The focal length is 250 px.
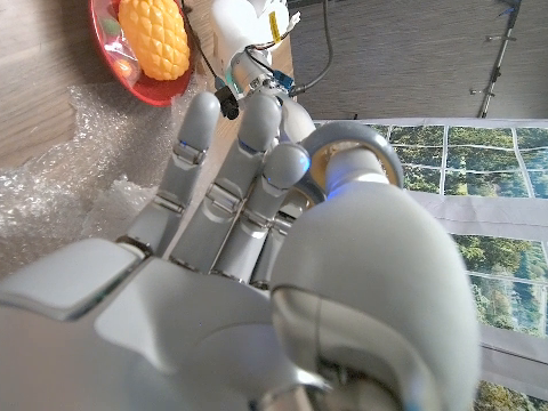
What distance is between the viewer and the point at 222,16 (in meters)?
0.373

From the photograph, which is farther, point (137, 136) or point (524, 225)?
point (524, 225)

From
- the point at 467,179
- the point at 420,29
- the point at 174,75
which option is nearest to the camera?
the point at 174,75

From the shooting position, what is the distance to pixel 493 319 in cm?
52.4

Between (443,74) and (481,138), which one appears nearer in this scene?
(481,138)

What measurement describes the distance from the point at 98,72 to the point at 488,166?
1.040 metres

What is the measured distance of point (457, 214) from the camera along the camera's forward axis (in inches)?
28.90

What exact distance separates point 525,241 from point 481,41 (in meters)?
1.561

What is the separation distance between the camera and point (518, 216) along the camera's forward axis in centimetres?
67.5

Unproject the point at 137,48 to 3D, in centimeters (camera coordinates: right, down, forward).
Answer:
(-17.4, -18.5, 32.1)

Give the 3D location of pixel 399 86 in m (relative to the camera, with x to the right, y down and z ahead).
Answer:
(0.897, -0.794, 1.910)

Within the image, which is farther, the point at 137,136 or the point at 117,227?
the point at 137,136

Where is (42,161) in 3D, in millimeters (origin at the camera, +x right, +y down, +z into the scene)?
(-265, -46, 279)

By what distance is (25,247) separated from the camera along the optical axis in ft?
0.878

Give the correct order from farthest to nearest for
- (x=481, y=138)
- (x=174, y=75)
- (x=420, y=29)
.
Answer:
(x=420, y=29) > (x=481, y=138) > (x=174, y=75)

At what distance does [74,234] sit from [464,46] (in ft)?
7.168

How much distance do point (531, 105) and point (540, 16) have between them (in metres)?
0.469

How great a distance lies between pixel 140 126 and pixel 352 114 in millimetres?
2028

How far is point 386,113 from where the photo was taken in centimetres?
204.1

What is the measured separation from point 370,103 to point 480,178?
4.625 ft

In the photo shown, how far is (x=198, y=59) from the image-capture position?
463 millimetres

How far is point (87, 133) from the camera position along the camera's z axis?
32.0 cm

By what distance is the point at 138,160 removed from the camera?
1.284 ft
